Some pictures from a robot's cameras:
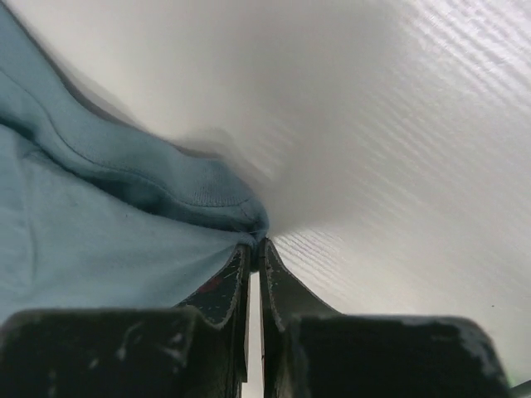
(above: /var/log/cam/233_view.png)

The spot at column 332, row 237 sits 147 millimetres from the camera.
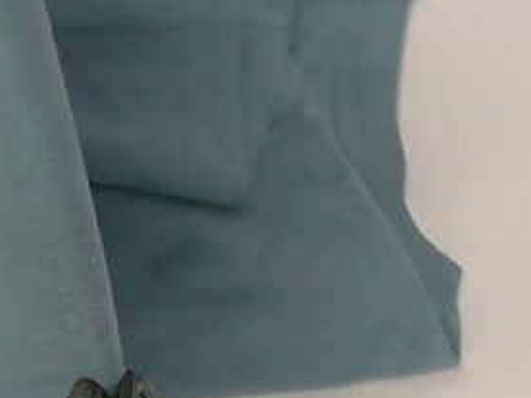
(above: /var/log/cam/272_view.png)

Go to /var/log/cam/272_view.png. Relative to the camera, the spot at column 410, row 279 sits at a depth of 342 millimetres.
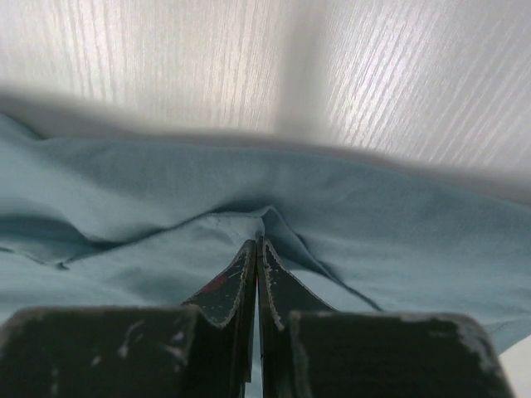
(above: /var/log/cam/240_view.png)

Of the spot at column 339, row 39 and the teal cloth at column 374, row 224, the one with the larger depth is the teal cloth at column 374, row 224.
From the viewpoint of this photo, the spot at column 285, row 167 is 145 millimetres away.
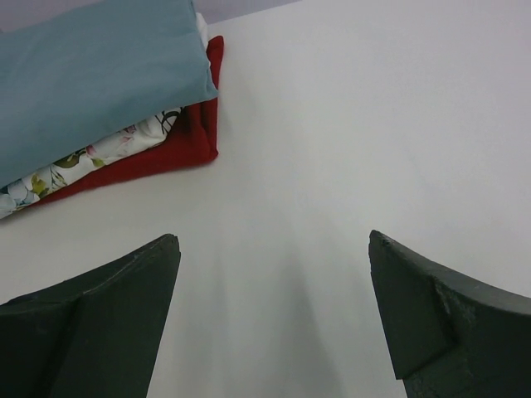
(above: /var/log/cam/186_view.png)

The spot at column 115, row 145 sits 278 millimetres from the camera.
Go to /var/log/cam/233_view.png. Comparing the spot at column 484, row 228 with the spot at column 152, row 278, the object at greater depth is the spot at column 152, row 278.
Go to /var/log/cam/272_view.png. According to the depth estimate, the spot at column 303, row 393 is 321 millimetres from the camera.
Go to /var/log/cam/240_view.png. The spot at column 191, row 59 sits 131 millimetres from the camera.
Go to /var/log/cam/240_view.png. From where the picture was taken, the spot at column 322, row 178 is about 147 millimetres away.
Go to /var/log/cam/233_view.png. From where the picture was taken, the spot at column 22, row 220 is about 179 millimetres away.
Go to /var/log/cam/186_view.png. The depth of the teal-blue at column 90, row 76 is 280 millimetres.
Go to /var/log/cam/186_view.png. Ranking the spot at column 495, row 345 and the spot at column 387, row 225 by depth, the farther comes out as the spot at column 387, row 225.
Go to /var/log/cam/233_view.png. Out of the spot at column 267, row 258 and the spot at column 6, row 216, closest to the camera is the spot at column 267, row 258.
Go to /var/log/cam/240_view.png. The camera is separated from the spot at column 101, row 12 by 124 millimetres.
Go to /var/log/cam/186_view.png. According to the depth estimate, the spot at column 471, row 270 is 208 millimetres from the camera.
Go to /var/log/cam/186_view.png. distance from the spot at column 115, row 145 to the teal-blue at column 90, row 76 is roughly 66 millimetres
